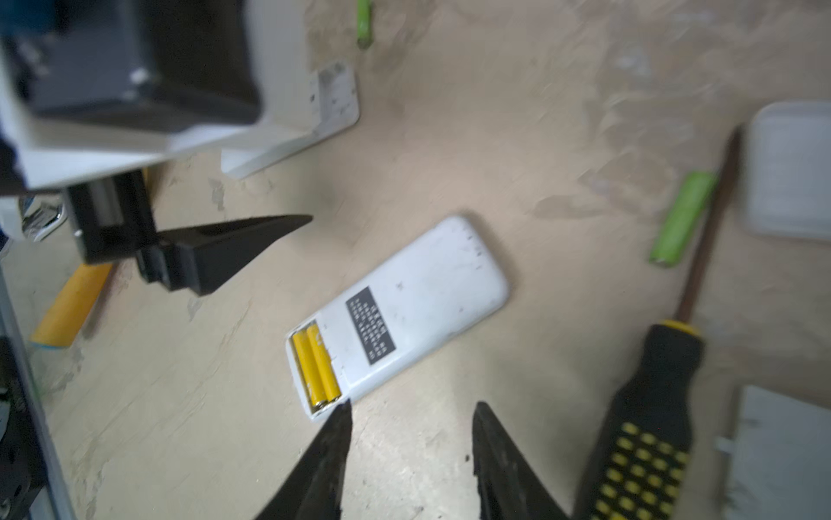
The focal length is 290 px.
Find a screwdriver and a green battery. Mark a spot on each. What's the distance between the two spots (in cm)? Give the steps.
Screwdriver: pixel (633, 475), depth ≈ 10.7 cm
Green battery: pixel (697, 188), depth ≈ 13.5 cm
Gap across the image ≈ 11.6 cm
Depth gap = 13.5 - 10.7 = 2.8 cm
Straight-line distance = √(gap across the image² + depth gap²) = √(11.6² + 2.8²) = 11.9 cm
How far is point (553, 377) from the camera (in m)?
0.143
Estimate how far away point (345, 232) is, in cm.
20.6
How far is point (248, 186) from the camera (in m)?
0.253
